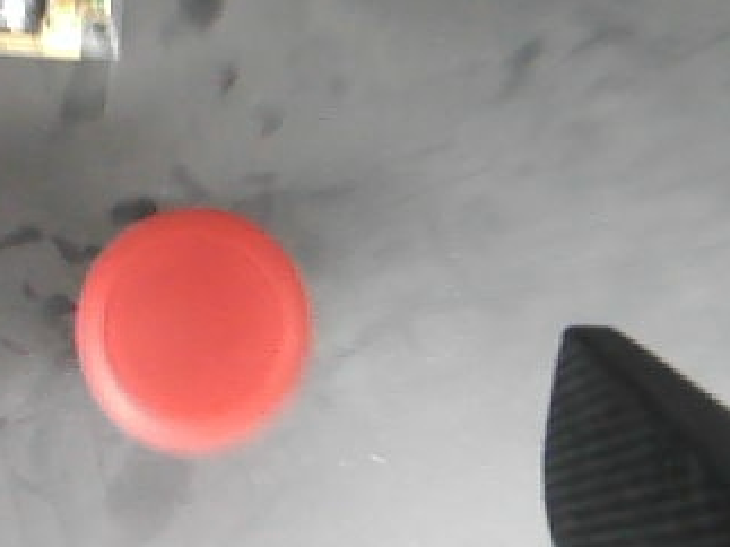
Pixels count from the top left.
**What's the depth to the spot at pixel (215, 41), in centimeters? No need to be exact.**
26 cm

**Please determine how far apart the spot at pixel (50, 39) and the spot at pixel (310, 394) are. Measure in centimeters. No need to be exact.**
10 cm

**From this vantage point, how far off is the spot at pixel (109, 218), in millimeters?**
256 mm

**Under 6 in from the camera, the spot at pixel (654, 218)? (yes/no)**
no

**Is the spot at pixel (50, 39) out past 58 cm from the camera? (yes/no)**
no

